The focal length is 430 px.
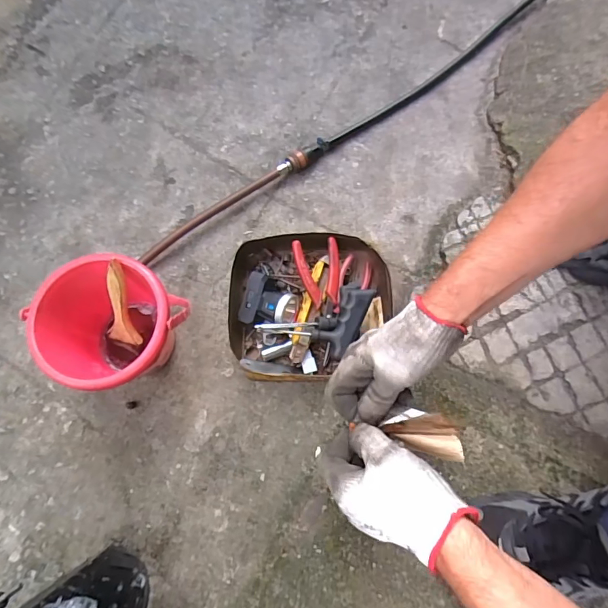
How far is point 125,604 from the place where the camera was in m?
0.34

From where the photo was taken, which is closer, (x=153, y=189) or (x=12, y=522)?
(x=12, y=522)

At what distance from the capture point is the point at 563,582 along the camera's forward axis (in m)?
0.41

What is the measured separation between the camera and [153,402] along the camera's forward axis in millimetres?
579

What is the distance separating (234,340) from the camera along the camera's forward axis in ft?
1.87

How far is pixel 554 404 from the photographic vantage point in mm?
523

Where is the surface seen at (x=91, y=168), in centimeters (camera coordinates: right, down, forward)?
(-33.4, -21.3, 67.8)

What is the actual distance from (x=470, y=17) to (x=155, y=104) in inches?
23.50

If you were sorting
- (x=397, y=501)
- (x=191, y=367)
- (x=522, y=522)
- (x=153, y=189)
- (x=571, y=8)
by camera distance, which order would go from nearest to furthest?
(x=397, y=501)
(x=522, y=522)
(x=191, y=367)
(x=153, y=189)
(x=571, y=8)

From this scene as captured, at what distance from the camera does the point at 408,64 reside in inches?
29.83

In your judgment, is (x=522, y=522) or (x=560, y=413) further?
(x=560, y=413)

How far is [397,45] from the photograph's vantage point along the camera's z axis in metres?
0.77

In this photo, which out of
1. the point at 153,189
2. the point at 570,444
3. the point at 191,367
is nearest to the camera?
the point at 570,444

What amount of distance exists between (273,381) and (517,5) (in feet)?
2.70

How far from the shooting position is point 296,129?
71.0cm

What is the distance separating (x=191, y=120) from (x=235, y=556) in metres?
0.65

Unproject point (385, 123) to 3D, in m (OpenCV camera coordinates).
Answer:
(0.137, -0.302, 0.719)

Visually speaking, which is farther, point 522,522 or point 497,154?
point 497,154

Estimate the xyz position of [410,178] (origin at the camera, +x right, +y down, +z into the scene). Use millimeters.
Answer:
(171, -202, 689)

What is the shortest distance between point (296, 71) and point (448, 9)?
32.5cm

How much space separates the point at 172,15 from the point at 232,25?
10.7cm

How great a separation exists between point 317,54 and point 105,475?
2.453 ft

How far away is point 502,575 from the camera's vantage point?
0.30 m
